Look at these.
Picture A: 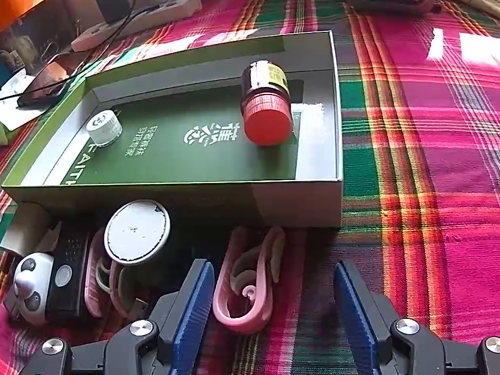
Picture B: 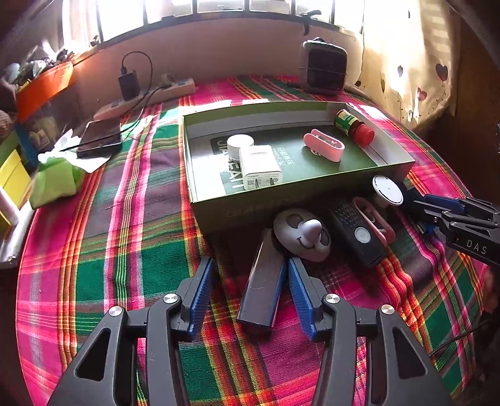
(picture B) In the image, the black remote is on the right.
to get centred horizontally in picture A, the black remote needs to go right.
